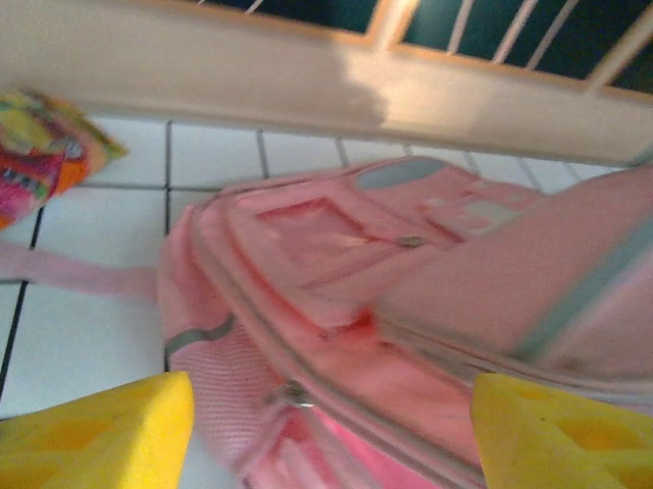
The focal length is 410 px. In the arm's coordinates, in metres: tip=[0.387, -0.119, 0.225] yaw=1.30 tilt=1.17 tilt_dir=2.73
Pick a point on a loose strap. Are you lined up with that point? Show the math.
Loose strap: at (71, 273)
Where the gripper would land, going straight down: below the picture
Offset right in the picture ≈ -0.140 m
Offset up in the picture ≈ 0.147 m
Picture right, in the arm's axes = (cos(yaw), sin(yaw)) = (cos(1.30), sin(1.30)) = (0.267, 0.964)
Picture up, in the arm's axes = (-sin(yaw), cos(yaw)) = (-0.964, 0.267)
Move = offset right × picture right + offset up × picture up = -0.140 × (0.267, 0.964) + 0.147 × (-0.964, 0.267) = (-0.179, -0.096) m
Goal = tip + move = (0.387, -0.119) + (-0.179, -0.096) = (0.208, -0.215) m
Length of the move = √((-0.179)² + (-0.096)²) = 0.203 m
Lined up (within 0.02 m)? 0.203 ≥ 0.02, so no
